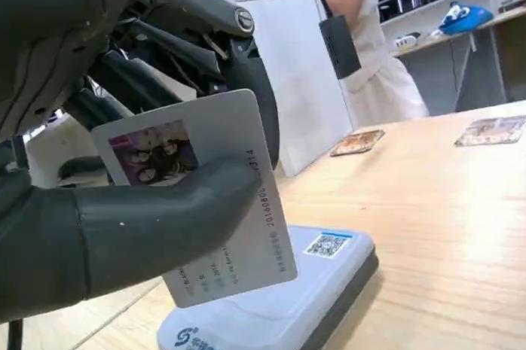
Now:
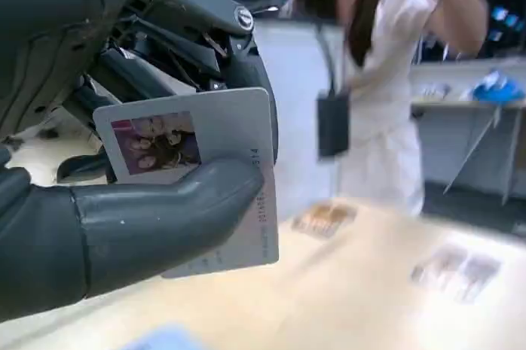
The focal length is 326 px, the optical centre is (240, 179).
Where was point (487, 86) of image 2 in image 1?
[454, 16]
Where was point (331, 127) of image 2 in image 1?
[341, 45]
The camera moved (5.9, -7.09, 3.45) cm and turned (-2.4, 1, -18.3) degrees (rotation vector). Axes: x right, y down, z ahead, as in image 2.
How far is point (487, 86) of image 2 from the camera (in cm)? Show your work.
Match in image 1: (454, 16)
Lens distortion: small
Without the rotation = (454, 16) rotated by (2.4, -1, 18.3) degrees = (492, 77)
Disparity in y = 77 − 86 = -9 px, too small to triangulate
Estimated depth ≈ 202.9 cm
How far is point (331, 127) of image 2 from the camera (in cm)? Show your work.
Match in image 1: (341, 45)
Lens distortion: small
Without the rotation = (341, 45) rotated by (2.4, -1, 18.3) degrees = (376, 68)
Disparity in y = 68 − 127 = -59 px
Pixels from centre = 68 − 179 = -111 px
Depth = (focal length × move down − pixels from centre × move ahead) ÷ disparity = (326 × (-7.09) − (-111) × 3.45) ÷ (-59) = (-2311.34 − (-382.95)) ÷ (-59) = -1928.39 ÷ (-59) = 32.7 cm
